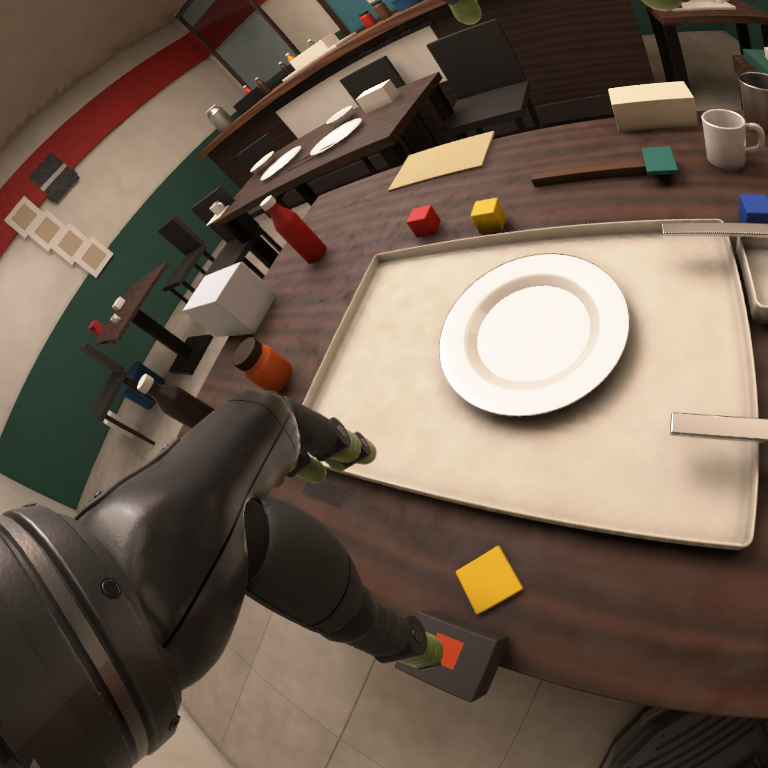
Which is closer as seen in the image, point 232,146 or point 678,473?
point 678,473

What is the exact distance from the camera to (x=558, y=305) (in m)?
0.43

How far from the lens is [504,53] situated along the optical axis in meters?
1.31

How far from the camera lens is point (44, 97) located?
222.5 centimetres

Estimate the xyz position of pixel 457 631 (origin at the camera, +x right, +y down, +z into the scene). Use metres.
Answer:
(0.061, 0.206, 0.279)

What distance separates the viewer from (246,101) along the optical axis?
2.81 meters

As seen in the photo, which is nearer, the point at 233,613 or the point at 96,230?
the point at 233,613

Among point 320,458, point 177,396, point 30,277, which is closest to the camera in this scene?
point 320,458

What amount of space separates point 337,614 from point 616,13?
2.51 m

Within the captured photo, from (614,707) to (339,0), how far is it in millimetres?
5513

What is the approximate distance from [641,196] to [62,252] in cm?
464.4

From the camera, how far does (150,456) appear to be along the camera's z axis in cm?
258.4

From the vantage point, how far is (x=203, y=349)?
9.396 ft

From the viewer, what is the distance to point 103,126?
3.02 metres

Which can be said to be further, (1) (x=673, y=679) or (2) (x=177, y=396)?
(2) (x=177, y=396)

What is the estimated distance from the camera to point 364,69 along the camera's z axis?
1908mm

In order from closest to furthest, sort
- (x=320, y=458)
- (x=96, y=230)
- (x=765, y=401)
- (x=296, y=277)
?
(x=320, y=458), (x=765, y=401), (x=296, y=277), (x=96, y=230)

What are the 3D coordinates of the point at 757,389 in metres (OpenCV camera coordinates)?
(0.356, 0.005, 0.254)

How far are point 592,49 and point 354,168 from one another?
6.589 ft

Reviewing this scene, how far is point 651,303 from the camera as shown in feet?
1.19

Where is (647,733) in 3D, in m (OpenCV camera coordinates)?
(0.499, 0.662, 0.406)

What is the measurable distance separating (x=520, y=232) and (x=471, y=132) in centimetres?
225.9

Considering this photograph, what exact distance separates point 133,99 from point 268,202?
191.77 inches
